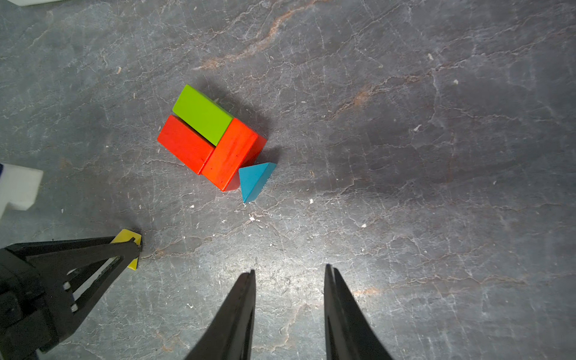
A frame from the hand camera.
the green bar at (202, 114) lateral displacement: left: 8.0 cm
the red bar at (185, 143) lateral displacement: left: 9.8 cm
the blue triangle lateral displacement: left: 2.7 cm
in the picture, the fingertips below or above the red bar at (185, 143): below
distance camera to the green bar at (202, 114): 19.5 cm
